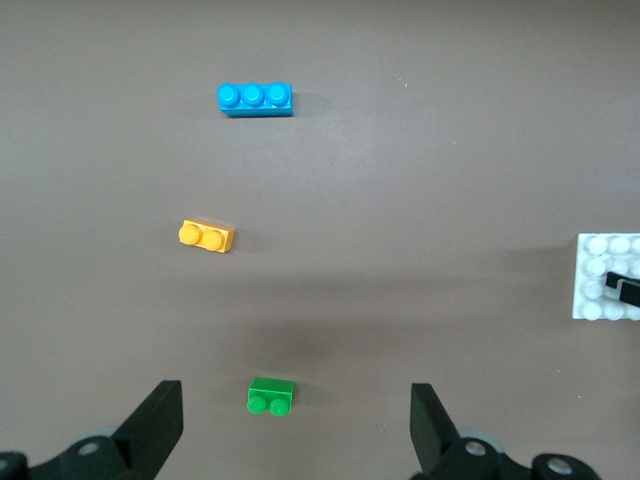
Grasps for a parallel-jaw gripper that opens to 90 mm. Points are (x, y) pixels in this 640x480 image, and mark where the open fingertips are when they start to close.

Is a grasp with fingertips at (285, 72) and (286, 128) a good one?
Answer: Yes

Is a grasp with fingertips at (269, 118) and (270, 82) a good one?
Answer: Yes

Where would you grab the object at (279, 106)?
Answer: [[257, 81], [257, 120]]

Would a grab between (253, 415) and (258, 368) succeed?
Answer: Yes

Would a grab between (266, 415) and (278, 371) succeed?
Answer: Yes

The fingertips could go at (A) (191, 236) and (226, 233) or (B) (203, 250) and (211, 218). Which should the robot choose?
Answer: B

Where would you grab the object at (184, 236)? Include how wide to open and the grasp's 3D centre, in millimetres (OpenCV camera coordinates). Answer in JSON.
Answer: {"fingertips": [[205, 252], [212, 217]], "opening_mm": 49, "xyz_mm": [-159, -13, 542]}

